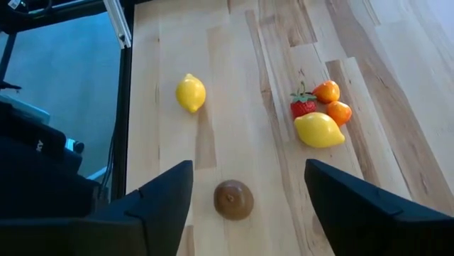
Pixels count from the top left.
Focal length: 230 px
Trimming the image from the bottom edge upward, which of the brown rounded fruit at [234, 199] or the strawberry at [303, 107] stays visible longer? the strawberry
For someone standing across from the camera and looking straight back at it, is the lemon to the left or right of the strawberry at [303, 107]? right
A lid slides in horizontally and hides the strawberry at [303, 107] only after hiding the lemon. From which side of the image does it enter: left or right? left
